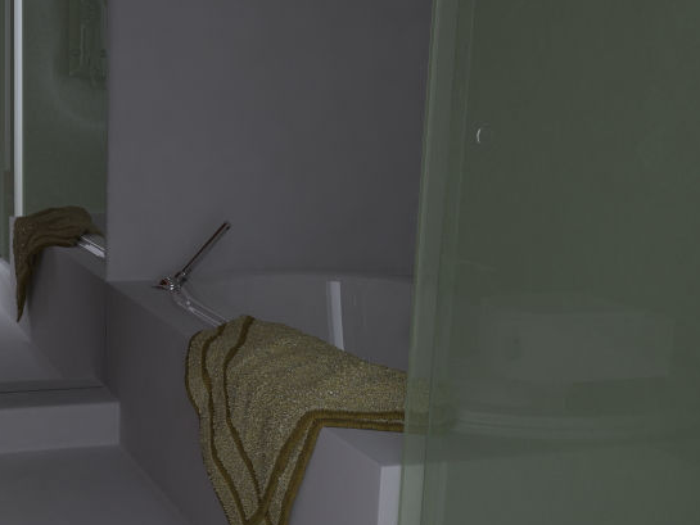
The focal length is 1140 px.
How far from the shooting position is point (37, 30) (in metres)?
3.14

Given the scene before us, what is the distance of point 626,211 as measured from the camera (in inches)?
53.6

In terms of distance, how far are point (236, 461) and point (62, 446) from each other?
1.12 meters

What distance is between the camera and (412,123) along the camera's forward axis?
373cm

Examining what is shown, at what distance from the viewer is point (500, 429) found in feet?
5.24

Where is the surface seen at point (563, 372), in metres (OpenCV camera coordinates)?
(0.27, 0.14, 1.47)

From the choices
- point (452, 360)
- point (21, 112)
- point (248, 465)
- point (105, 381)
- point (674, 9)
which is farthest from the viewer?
point (105, 381)

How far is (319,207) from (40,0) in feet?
3.47

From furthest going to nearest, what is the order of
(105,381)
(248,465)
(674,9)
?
(105,381) → (248,465) → (674,9)

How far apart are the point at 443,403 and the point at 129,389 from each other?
161 cm

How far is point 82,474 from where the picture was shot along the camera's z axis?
9.75ft

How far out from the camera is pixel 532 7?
1525 millimetres

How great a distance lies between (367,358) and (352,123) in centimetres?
75

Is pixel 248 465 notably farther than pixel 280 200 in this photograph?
No

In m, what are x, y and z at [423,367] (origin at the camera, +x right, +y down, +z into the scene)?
(0.11, 0.16, 1.76)

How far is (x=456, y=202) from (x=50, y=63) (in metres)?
1.84

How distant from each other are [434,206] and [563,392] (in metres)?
0.39

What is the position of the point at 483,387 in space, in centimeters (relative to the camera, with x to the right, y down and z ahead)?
(19, 18, 163)

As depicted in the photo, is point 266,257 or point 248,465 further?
point 266,257

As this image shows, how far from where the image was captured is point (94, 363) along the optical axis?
3352 millimetres

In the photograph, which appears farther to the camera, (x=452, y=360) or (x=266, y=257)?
(x=266, y=257)

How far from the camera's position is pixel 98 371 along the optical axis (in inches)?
132

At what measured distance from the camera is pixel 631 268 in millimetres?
1355
